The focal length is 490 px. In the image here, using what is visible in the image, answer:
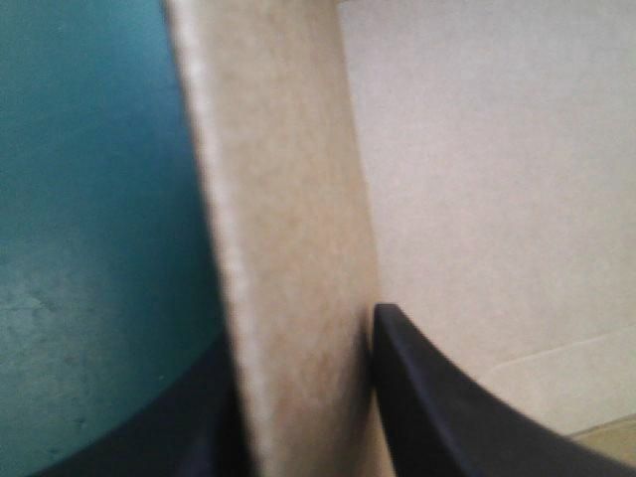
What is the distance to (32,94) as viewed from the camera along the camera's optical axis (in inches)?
6.24

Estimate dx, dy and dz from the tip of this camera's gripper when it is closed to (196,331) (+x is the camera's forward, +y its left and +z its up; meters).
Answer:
(0.051, 0.043, -0.009)

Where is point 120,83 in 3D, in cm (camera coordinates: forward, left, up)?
(16.2, 6.3, 4.3)

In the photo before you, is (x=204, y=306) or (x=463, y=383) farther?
(x=204, y=306)

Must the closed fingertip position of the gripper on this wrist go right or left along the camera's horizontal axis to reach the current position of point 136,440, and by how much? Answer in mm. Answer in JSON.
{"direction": "left", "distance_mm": 25}

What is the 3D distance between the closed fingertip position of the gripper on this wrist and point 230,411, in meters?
0.05

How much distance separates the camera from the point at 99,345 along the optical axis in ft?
0.55

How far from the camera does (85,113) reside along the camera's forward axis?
0.529 ft

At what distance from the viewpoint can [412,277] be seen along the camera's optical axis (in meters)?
0.17

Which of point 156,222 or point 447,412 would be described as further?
point 156,222

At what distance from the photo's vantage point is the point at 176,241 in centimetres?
16.8

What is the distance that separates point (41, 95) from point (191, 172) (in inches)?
2.05

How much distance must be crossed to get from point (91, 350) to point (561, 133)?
0.18 metres

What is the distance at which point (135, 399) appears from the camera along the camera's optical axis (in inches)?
6.72

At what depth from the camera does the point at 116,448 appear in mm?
65

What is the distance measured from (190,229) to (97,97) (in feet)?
0.17

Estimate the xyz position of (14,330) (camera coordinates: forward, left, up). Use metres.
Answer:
(0.165, 0.099, -0.039)

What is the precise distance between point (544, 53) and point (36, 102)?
0.17 m

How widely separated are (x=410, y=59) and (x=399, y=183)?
0.04 m

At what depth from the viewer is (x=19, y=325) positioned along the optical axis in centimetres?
16.5

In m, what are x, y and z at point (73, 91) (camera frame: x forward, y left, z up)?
(0.160, 0.078, 0.040)

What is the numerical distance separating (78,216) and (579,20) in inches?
7.30

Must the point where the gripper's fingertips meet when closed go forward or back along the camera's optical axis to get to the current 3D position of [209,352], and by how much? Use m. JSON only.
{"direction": "back", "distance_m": 0.026}

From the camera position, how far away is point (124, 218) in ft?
0.54

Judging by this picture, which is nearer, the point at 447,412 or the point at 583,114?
the point at 447,412
